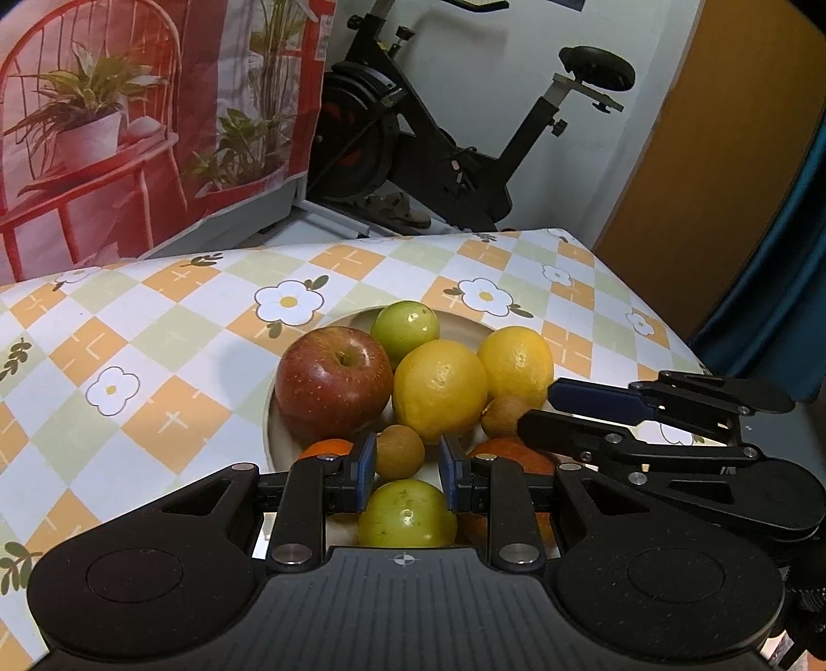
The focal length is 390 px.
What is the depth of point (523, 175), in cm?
122.5
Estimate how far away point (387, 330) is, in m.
0.24
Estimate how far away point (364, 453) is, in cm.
12.8
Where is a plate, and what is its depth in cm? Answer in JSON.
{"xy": [271, 429], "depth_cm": 19.6}
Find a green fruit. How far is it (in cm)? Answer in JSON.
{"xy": [408, 511], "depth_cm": 16.0}
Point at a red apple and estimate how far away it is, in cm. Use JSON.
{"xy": [333, 380], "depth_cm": 18.6}
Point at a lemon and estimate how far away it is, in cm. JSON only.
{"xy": [439, 390], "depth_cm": 20.2}
